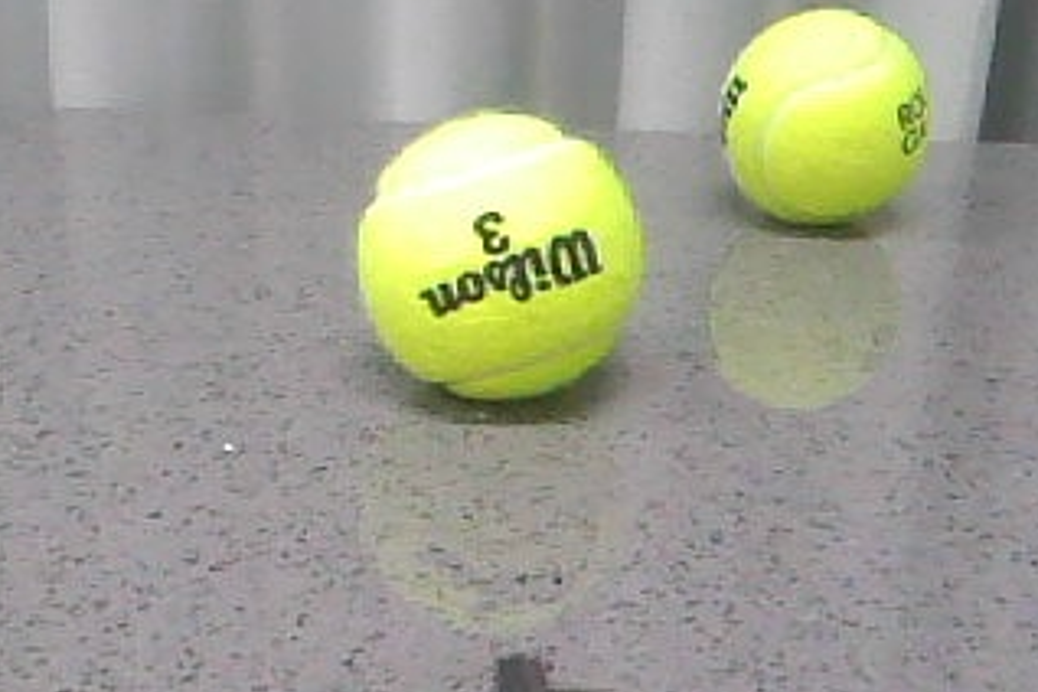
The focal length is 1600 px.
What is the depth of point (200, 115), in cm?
66.2
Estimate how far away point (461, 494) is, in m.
0.348
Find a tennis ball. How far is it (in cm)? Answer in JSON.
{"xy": [501, 233], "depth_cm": 35.8}
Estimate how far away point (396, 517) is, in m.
0.338
